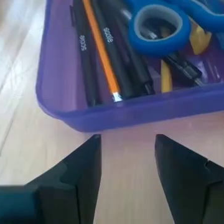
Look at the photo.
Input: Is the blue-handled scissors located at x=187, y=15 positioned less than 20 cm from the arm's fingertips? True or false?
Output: true
